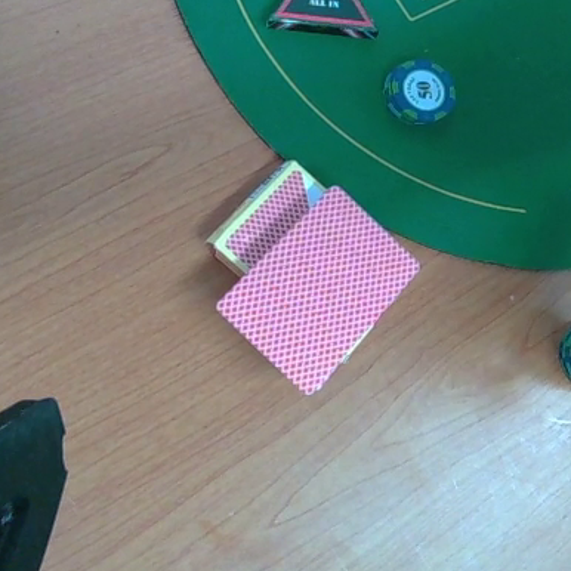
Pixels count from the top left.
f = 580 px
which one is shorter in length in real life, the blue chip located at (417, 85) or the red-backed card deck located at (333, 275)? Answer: the blue chip
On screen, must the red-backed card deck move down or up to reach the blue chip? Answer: up
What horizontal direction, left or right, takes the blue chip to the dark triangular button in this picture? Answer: left
